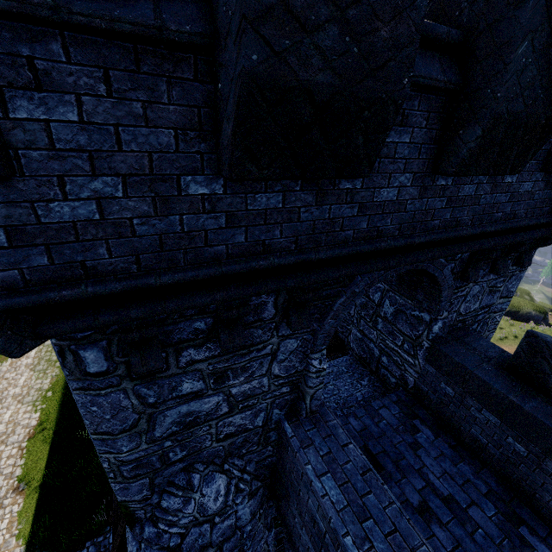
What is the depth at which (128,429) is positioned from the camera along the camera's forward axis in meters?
3.60

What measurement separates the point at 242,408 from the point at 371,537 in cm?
232

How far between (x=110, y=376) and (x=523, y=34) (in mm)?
5194

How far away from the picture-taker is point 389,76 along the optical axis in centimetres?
195

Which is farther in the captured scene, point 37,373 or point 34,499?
point 37,373

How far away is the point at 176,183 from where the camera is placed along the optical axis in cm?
213

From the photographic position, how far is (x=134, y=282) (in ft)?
7.43

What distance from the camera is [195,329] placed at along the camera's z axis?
3.38 m

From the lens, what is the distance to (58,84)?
64.1 inches

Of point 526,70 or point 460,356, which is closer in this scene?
point 526,70

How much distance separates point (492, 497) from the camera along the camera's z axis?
494 cm

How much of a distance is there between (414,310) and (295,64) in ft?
19.3

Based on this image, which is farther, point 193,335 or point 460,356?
point 460,356

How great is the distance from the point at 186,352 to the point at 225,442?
2177 mm

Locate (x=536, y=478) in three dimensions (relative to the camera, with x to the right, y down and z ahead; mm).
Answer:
(4387, 3412, 4656)

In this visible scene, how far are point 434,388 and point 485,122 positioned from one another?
5529 millimetres

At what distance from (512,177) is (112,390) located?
241 inches

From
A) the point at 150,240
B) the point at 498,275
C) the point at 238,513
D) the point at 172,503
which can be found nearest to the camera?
the point at 150,240

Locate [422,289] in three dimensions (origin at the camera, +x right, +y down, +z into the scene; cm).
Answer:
(313, 29, 592)

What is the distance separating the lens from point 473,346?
5980mm

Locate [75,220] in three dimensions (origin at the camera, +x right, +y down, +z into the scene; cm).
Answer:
(-142, -39, 195)

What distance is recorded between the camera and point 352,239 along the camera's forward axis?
10.5 feet

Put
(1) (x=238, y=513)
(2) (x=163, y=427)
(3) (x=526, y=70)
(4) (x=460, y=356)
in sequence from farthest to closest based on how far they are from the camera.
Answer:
(4) (x=460, y=356), (1) (x=238, y=513), (2) (x=163, y=427), (3) (x=526, y=70)
